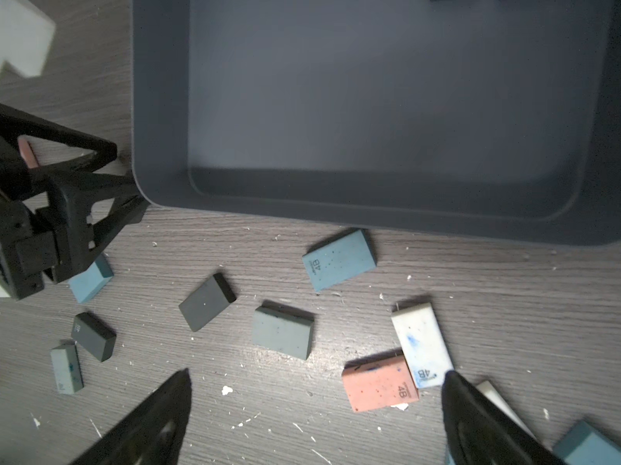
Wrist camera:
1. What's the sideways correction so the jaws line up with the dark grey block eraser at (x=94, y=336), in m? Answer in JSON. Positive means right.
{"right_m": -0.217}
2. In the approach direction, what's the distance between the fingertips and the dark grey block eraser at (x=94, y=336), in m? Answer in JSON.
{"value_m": 0.117}
